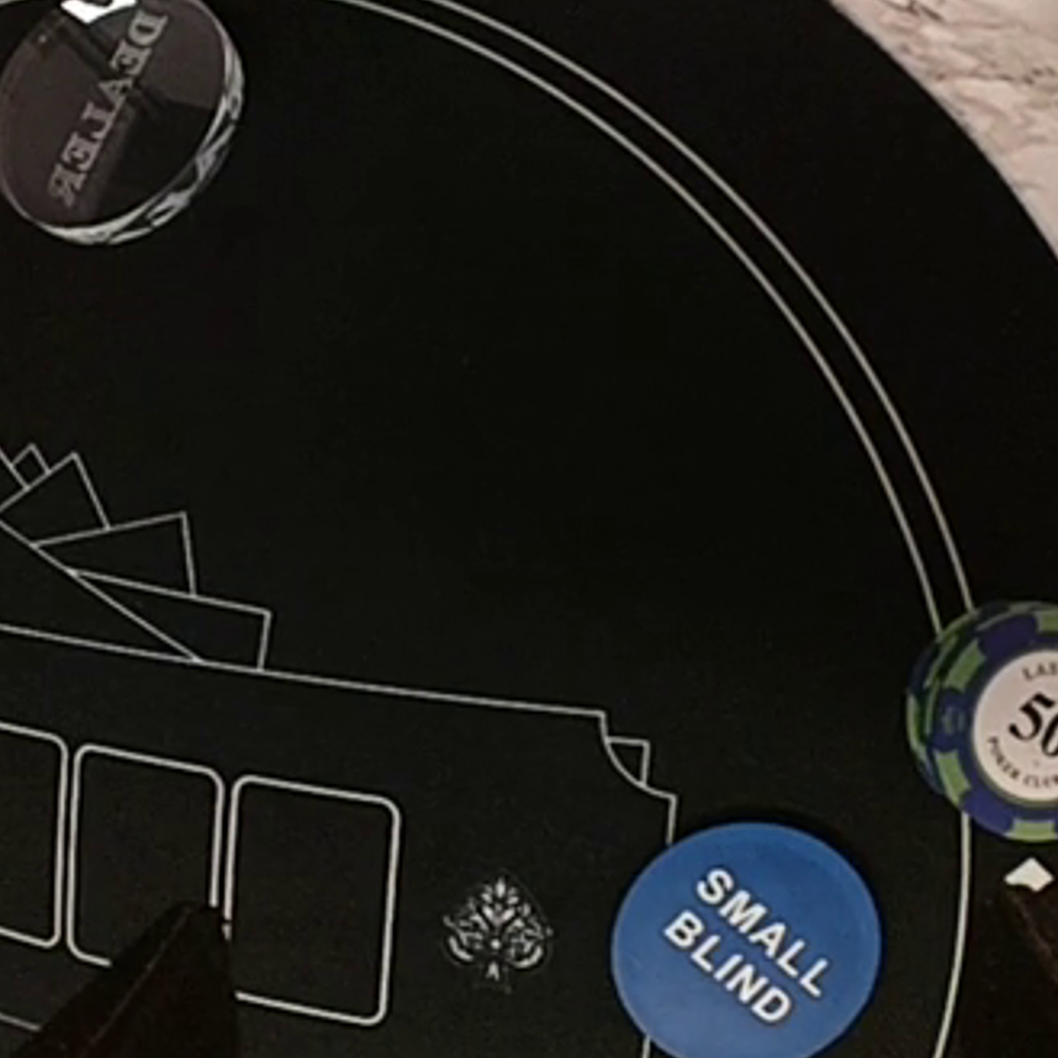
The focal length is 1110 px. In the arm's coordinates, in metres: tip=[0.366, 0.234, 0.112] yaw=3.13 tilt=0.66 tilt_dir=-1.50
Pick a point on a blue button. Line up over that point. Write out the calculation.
Blue button: pixel (750, 927)
Going straight down, the gripper lands at: (634, 807)
Gap right in the picture ≈ 0.021 m
Gap up in the picture ≈ -0.023 m
Picture right, in the arm's axes = (cos(yaw), sin(yaw)) = (cos(3.13), sin(3.13)) = (-1.000, 0.012)
Picture up, in the arm's axes = (-sin(yaw), cos(yaw)) = (-0.012, -1.000)
Move = gap right × picture right + gap up × picture up = 0.021 × (-1.000, 0.012) + (-0.023) × (-0.012, -1.000) = (-0.021, 0.023) m
Target = tip + move = (0.366, 0.234) + (-0.021, 0.023) = (0.345, 0.257) m
Distance to move = √((-0.021)² + 0.023²) = 0.031 m
Lined up already (within 0.02 m)? 0.031 ≥ 0.02, so no
